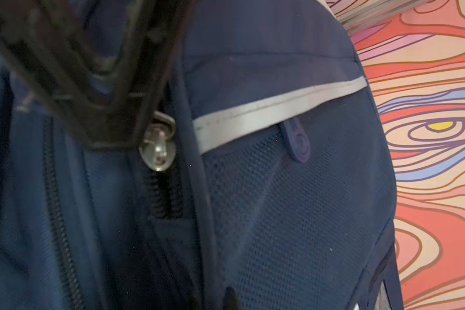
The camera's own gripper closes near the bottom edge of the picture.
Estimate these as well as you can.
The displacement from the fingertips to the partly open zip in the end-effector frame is eighteen millimetres to the left, thirty-three millimetres up and nine millimetres forward.
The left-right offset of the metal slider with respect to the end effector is nineteen millimetres to the left.
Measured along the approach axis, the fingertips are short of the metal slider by fourteen millimetres.
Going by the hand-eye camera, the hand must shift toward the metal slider up.
